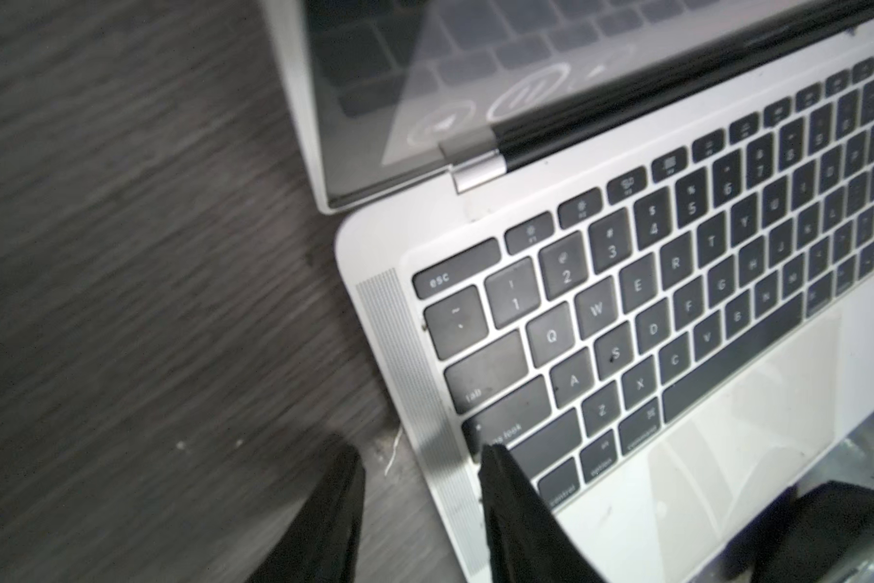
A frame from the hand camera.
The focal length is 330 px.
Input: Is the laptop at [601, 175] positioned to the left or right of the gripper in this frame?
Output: That's right.
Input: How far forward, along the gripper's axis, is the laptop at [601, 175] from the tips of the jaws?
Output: Roughly 3.9 cm ahead of the tips.
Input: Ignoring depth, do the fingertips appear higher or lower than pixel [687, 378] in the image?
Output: In the image, the fingertips appear lower than pixel [687, 378].
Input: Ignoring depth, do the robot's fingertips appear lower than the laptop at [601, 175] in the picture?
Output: Yes.
